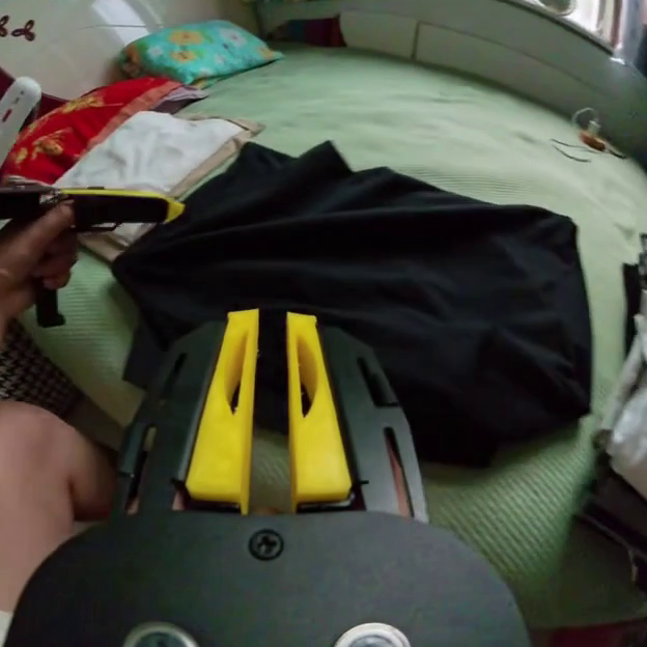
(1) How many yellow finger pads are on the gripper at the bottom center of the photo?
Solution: Two
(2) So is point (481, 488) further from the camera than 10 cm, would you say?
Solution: yes
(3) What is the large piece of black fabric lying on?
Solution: The black fabric is lying on the bed with the green cover.
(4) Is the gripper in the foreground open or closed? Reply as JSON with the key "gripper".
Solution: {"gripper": "open"}
